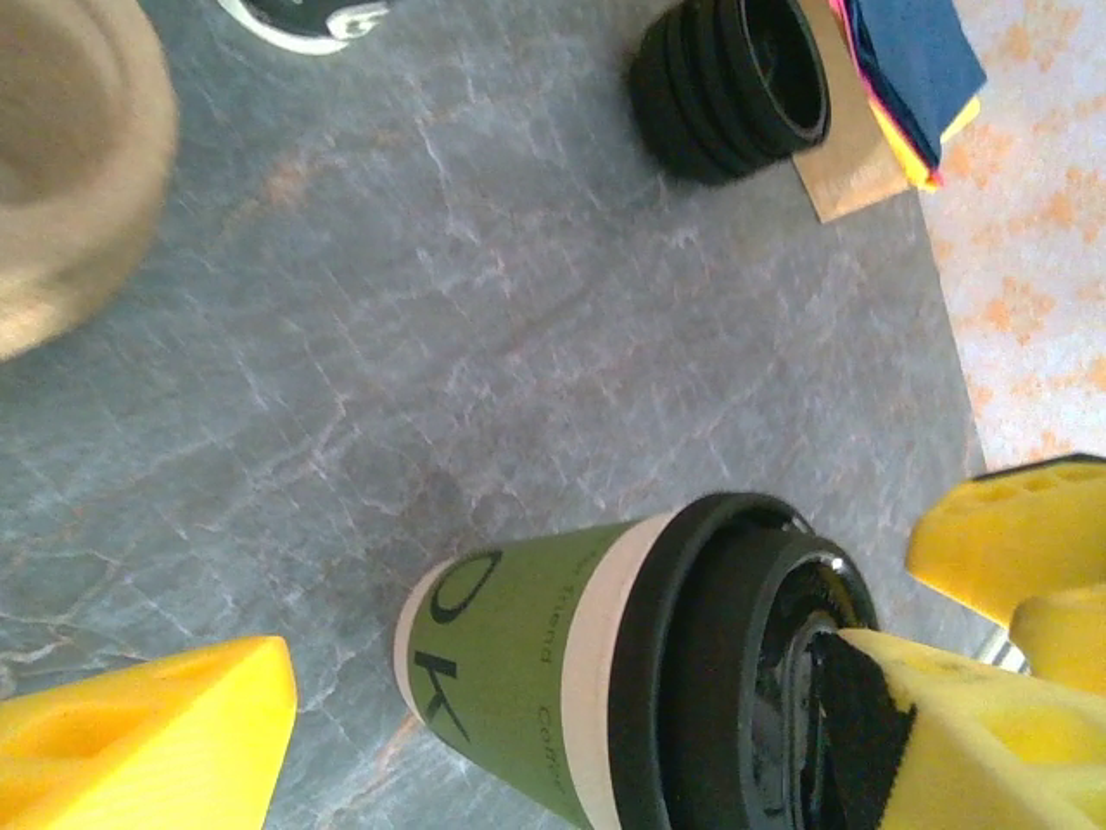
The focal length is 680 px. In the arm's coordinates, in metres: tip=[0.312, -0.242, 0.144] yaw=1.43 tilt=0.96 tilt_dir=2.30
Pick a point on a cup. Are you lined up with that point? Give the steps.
Cup: pixel (619, 670)
Spot straight below the gripper: (244, 622)
Offset right in the picture ≈ 0.036 m
Offset up in the picture ≈ -0.005 m
Picture right, in the arm's axes = (cos(yaw), sin(yaw)) = (cos(1.43), sin(1.43)) = (0.140, 0.990)
Picture up, in the arm's axes = (-sin(yaw), cos(yaw)) = (-0.990, 0.140)
Move = offset right × picture right + offset up × picture up = 0.036 × (0.140, 0.990) + (-0.005) × (-0.990, 0.140) = (0.010, 0.035) m
Target = tip + move = (0.312, -0.242) + (0.010, 0.035) = (0.322, -0.207) m
Distance to move = √(0.010² + 0.035²) = 0.036 m
Lined up (within 0.02 m)? 0.036 ≥ 0.02, so no
